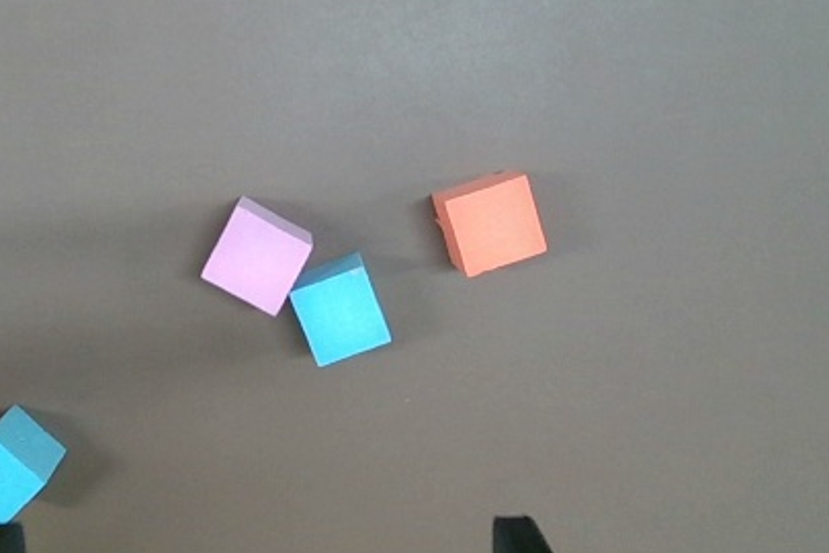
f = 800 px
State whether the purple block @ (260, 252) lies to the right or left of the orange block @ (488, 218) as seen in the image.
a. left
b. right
a

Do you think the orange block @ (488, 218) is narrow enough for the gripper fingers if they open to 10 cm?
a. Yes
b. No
a

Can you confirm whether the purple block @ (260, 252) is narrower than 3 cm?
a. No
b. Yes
a

